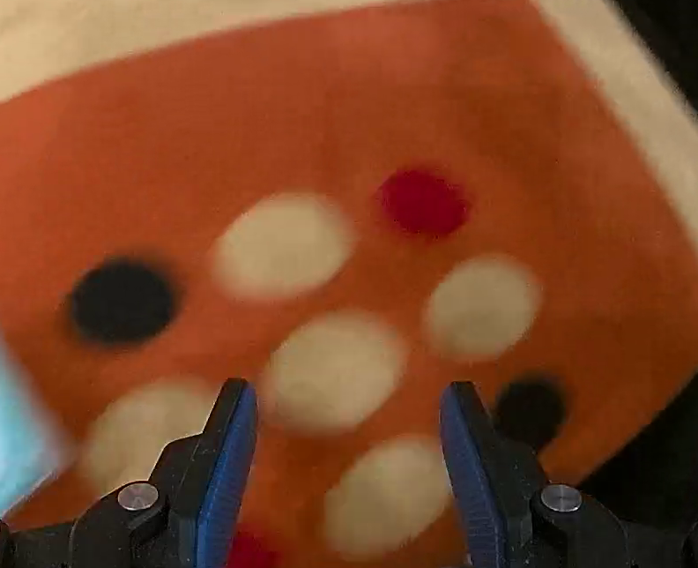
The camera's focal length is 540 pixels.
Work out how far pixel [189, 337] is from the camera's viewpoint.
=> 0.152 m.
How far into the scene is pixel [20, 261], counting from the camera?
=> 0.147 m.
What's the distance from my viewpoint to pixel [340, 544]?
=> 0.145 m.
I'm wondering how far pixel [189, 337] is from pixel [272, 20].
=> 0.127 m.
